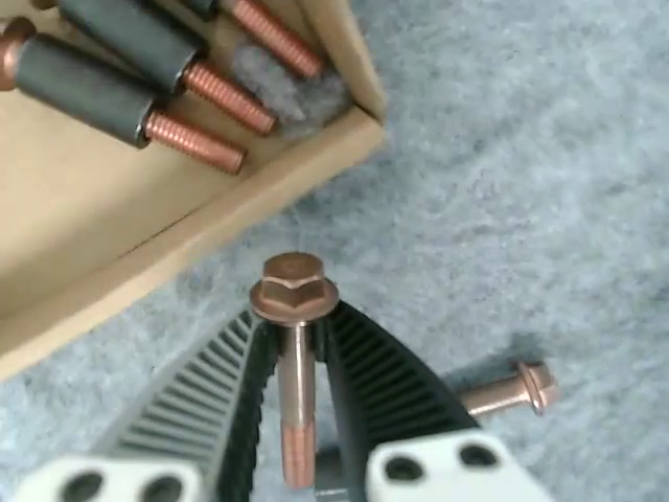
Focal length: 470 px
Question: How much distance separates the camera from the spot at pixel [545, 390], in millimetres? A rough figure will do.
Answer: 163 mm

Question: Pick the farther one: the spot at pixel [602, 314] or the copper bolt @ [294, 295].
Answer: the spot at pixel [602, 314]

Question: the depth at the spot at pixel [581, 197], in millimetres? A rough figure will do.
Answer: 148 mm

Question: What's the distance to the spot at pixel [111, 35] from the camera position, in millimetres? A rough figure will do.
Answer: 128 mm

